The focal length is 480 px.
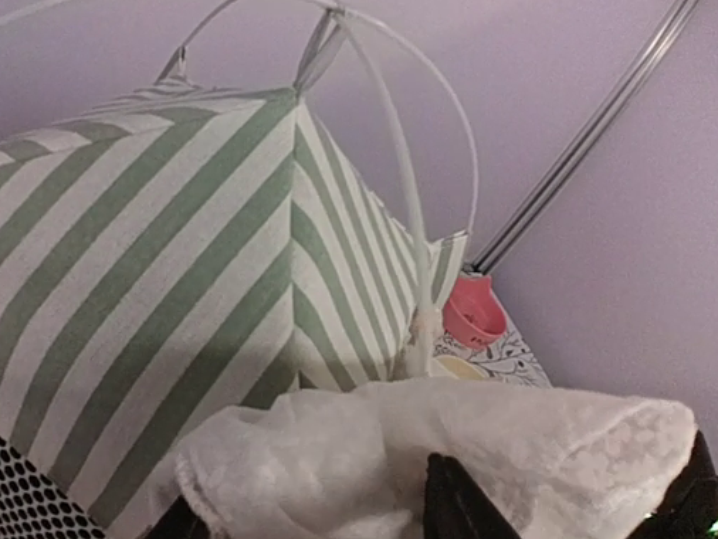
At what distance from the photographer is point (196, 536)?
0.067 meters

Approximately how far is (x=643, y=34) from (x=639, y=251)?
380mm

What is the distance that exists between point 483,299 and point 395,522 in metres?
0.750

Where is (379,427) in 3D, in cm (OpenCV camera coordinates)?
(0.4, 3.3, 9.7)

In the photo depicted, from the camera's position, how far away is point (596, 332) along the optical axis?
30.93 inches

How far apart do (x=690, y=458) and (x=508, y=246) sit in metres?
0.780

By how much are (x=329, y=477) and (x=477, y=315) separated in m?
0.751

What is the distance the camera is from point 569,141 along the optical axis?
822mm

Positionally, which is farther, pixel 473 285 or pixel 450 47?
pixel 473 285

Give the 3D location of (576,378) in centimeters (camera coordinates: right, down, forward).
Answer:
(39.4, 20.0, 80.5)

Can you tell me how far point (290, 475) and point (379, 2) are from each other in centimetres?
53.5

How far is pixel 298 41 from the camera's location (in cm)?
49.7

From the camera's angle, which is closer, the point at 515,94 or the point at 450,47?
the point at 450,47

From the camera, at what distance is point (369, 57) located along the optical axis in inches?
21.30

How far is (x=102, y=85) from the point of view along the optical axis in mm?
440

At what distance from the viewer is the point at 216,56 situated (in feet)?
1.547

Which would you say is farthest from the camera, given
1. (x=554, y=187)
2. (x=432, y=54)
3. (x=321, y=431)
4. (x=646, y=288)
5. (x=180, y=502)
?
(x=554, y=187)

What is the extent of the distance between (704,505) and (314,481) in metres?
0.231

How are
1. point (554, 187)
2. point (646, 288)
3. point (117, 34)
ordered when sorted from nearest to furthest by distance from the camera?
point (117, 34), point (646, 288), point (554, 187)

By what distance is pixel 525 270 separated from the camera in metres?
0.926

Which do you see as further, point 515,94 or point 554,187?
point 554,187

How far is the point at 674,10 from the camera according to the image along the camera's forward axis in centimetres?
65.2

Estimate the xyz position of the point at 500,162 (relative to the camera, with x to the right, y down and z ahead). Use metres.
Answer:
(0.242, -0.179, 0.787)
